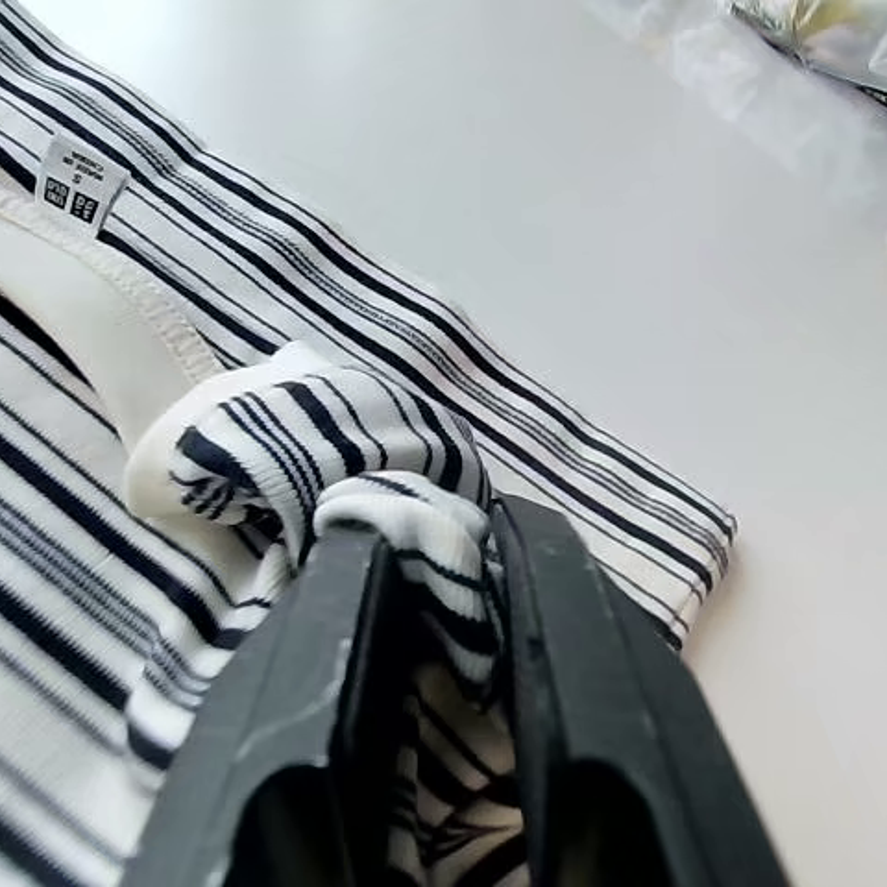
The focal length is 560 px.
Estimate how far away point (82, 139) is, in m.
0.16
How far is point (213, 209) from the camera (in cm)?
16.0
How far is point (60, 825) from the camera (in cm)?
8.2
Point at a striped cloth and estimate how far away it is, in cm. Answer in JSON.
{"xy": [24, 595], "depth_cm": 9.3}
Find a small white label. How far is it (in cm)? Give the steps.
Pixel: (78, 183)
Edge pixels: (41, 167), (112, 203)
Size in the image = sqrt((112 - 41)**2 + (203 - 167)**2) = 80 px
Actual size ~ 2.0 cm
Depth = focal length * actual size / size in the image = 560 * 2.0 / 80 = 14.0 cm
